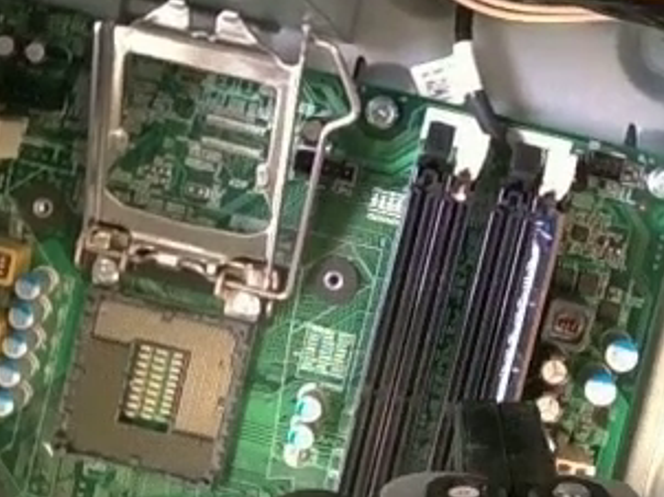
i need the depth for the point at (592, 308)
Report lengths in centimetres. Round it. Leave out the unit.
21
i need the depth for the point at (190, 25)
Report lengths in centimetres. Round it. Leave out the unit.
19
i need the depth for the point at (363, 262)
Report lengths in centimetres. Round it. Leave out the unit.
22
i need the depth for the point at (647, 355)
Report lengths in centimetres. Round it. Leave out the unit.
22
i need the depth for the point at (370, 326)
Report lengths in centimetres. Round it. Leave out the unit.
22
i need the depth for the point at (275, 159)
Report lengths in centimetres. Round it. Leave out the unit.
20
